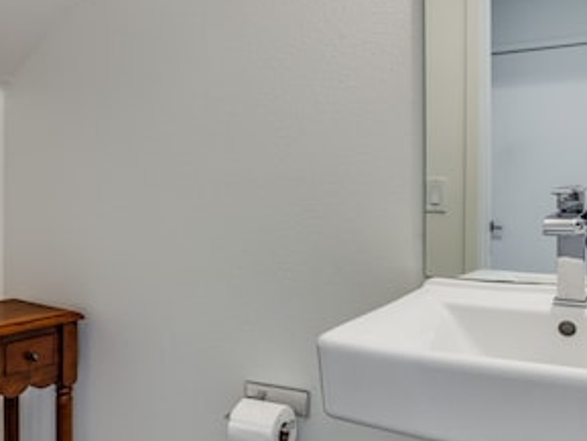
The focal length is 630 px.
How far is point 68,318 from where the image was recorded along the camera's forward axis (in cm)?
163

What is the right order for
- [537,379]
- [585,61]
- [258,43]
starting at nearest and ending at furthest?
[537,379], [585,61], [258,43]

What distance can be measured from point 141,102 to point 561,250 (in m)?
1.02

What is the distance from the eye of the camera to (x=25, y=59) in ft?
5.92

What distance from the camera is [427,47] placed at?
125cm

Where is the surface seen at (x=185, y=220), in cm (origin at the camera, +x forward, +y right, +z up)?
(152, -26, 0)

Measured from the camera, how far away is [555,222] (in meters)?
1.08

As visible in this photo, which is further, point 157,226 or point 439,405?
point 157,226

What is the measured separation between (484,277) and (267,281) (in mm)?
457

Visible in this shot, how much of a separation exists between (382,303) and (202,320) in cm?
45

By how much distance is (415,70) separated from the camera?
1.26m

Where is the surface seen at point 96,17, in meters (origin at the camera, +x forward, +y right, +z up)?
(1.65, -0.53, 0.55)

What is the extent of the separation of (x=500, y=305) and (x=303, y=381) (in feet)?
1.54

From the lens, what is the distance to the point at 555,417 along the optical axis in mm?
744

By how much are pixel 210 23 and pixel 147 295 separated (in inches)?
27.1

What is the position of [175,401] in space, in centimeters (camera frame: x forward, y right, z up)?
(156, -29, -44)

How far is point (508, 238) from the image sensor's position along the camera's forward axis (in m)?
1.23

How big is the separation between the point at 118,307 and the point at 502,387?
1127mm

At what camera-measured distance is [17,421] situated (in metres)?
1.82

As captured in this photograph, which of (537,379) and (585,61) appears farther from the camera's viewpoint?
(585,61)

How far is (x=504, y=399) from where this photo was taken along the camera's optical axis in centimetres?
76

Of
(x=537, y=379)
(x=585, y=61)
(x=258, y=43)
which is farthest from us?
(x=258, y=43)

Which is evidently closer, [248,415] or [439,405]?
[439,405]
